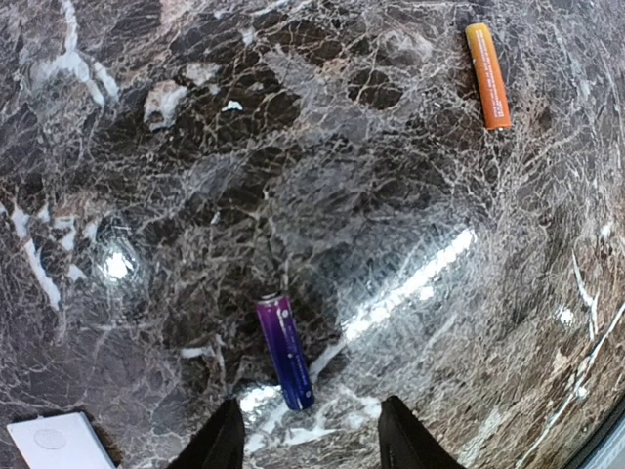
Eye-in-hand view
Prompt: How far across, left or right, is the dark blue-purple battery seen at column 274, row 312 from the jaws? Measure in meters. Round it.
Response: 0.01 m to the left.

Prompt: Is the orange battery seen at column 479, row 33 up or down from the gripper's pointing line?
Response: Up.

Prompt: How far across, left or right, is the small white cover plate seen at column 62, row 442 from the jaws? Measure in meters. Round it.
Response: 0.10 m to the left.

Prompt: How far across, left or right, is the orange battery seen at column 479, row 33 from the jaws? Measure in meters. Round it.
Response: 0.06 m to the right.

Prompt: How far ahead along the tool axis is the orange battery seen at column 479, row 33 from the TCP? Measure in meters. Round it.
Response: About 0.06 m.

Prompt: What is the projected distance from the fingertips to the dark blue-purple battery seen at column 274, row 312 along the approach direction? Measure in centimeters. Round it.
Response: About 2 cm.

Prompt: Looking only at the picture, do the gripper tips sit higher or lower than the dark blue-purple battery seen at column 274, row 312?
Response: Lower.

